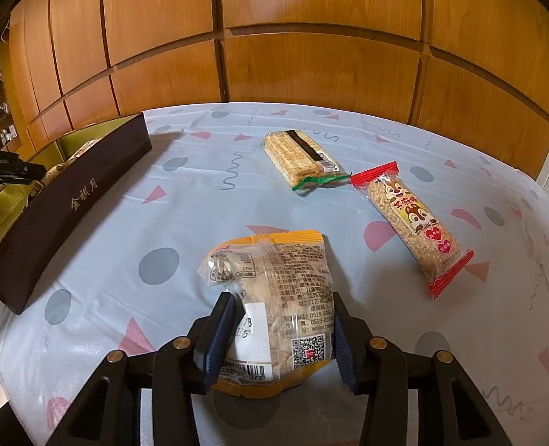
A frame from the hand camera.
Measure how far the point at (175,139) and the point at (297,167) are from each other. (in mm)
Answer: about 200 millimetres
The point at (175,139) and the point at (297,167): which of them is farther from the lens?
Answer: the point at (175,139)
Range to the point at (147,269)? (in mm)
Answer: about 140 millimetres
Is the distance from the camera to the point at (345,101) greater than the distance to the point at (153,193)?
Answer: yes
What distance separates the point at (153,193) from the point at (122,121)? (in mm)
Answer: about 167 millimetres
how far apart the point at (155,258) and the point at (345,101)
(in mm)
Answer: about 412 millimetres
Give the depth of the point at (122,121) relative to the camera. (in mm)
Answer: about 260 millimetres
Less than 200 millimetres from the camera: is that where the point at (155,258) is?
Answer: yes
